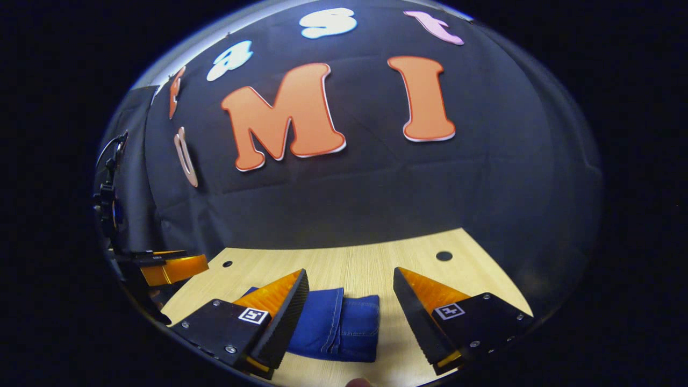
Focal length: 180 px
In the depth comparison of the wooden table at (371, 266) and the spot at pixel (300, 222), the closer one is the wooden table at (371, 266).
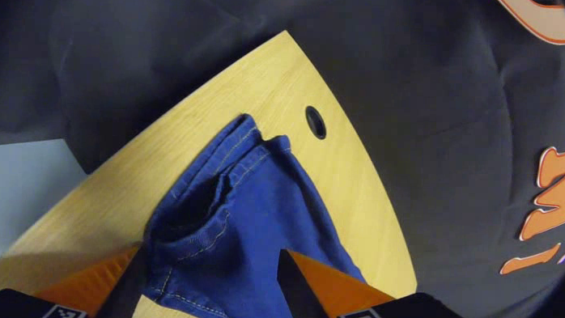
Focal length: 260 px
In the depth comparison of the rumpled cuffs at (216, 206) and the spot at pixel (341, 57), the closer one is the rumpled cuffs at (216, 206).
